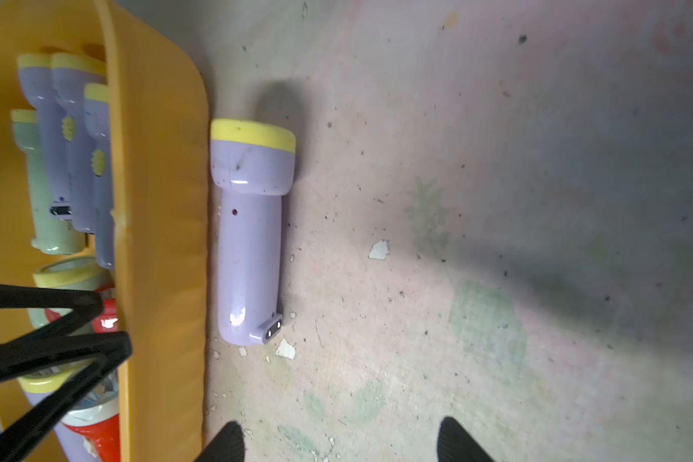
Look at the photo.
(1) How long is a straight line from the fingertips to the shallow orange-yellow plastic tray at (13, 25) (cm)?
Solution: 30 cm.
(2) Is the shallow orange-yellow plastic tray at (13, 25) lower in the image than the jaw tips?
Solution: No.
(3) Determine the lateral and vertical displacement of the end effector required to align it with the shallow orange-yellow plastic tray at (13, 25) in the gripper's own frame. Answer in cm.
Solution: Left: 21 cm, then up: 13 cm.
